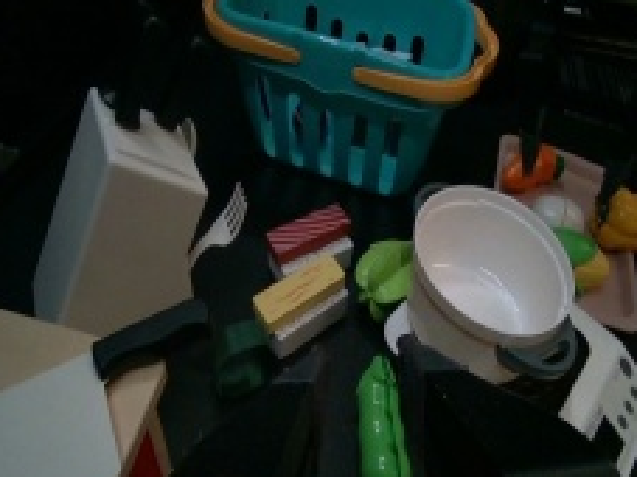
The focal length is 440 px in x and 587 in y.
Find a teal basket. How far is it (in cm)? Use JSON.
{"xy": [352, 68], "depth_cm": 36.8}
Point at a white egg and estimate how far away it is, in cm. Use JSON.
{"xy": [554, 211], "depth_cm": 45.6}
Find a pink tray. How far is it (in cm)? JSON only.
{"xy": [618, 301], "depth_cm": 44.0}
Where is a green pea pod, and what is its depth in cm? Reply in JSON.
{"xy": [385, 469], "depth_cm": 27.8}
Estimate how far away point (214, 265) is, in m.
0.392
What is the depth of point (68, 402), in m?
0.184
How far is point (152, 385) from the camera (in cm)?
20.0
